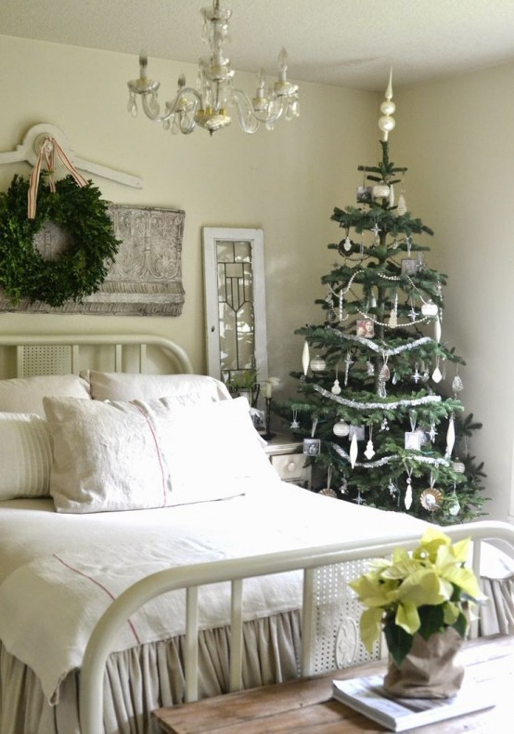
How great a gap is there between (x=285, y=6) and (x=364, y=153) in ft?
5.00

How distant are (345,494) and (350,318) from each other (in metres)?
1.01

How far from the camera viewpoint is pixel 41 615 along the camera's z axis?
2.20 m

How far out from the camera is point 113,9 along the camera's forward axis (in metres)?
3.56

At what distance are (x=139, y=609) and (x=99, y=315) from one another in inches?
87.8

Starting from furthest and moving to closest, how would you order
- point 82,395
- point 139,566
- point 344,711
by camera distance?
point 82,395 > point 139,566 > point 344,711

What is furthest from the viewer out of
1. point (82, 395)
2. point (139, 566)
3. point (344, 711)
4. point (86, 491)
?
point (82, 395)

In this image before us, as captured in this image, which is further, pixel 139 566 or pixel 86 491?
pixel 86 491

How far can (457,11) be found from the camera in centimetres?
354

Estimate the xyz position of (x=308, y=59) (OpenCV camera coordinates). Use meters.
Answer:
(0.24, -1.41, 4.28)

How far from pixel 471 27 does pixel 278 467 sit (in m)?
2.03

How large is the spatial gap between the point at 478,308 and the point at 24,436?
2247 mm

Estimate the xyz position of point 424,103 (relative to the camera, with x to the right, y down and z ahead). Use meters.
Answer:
(0.85, -1.33, 4.69)

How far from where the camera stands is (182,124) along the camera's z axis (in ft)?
8.77

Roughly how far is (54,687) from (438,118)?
3518 millimetres

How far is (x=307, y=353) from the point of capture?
4.23 meters

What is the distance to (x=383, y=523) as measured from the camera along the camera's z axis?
2912 millimetres

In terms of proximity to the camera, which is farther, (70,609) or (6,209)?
(6,209)

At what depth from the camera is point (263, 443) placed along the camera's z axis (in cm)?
400

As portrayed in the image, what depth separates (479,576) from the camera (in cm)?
246

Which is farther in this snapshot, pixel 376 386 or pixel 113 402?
pixel 376 386

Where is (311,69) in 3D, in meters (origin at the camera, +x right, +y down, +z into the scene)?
(0.26, -1.42, 4.45)

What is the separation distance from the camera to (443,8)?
138 inches
